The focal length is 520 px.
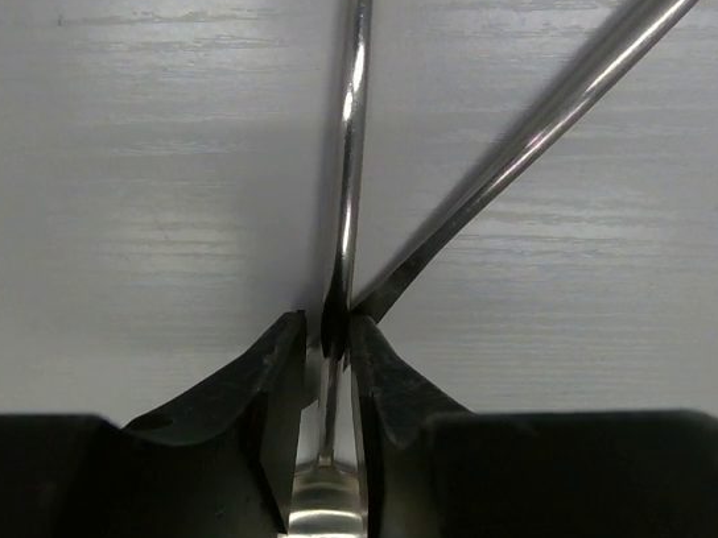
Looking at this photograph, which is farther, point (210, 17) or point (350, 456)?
point (350, 456)

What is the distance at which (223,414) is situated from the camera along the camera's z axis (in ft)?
0.252

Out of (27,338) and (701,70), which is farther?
(27,338)

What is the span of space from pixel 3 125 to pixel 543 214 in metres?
0.138

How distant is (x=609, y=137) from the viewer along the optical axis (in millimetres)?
131

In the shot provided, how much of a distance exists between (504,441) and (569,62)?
11.4 centimetres

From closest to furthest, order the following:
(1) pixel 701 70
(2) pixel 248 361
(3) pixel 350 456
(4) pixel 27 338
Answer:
(2) pixel 248 361
(1) pixel 701 70
(4) pixel 27 338
(3) pixel 350 456

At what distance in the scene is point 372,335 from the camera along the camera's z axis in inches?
4.75

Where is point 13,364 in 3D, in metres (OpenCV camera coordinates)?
(-0.104, 0.029, 0.152)

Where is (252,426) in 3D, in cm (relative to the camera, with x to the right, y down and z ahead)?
(-1.6, 2.3, 7.6)

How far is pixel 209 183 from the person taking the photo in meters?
0.130

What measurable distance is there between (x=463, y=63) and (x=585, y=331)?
0.289 feet

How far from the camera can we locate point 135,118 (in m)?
0.122

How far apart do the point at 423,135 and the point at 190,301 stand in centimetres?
7.8

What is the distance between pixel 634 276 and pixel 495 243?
0.142 ft

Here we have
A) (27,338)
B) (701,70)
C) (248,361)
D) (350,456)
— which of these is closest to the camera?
(248,361)

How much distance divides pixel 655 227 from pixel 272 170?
0.105 metres

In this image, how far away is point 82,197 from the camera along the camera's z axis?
13.0cm

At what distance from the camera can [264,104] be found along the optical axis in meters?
0.122

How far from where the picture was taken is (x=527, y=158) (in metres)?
0.132

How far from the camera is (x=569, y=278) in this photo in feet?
0.487

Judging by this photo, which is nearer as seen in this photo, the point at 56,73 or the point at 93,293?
the point at 56,73

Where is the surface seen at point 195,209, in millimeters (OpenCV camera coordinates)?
(-42, -16, 133)
